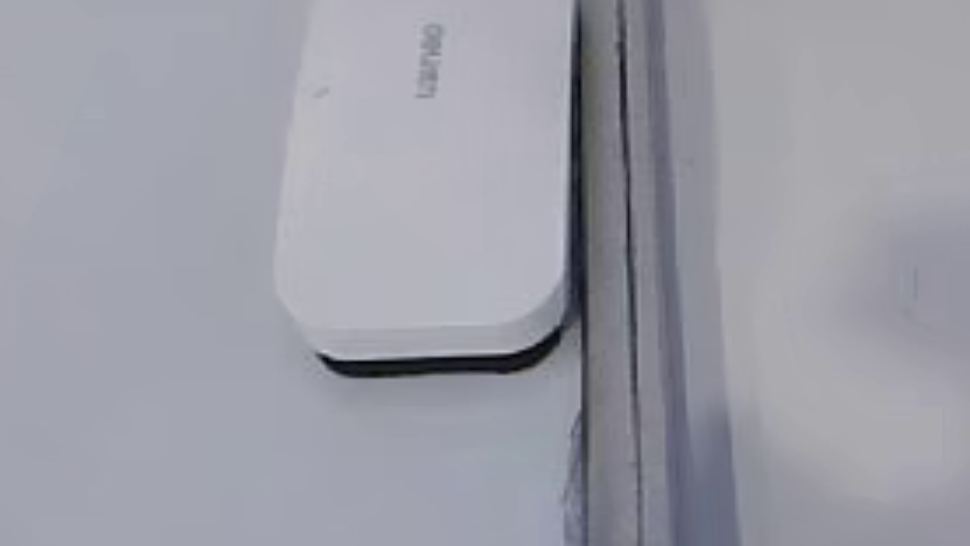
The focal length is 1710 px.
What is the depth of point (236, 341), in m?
0.372
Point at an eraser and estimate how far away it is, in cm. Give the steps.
Position in the image: (435, 176)
Opposite edges: (287, 129), (567, 135)
Span in pixels = sqrt((567 - 287)^2 + (135 - 129)^2) = 280 px
Real span ≈ 6.4 cm
Distance = focal length * real span / span in pixels = 1710 * 6.4 / 280 = 39.1 cm
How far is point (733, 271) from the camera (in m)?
0.373
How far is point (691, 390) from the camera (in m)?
0.354
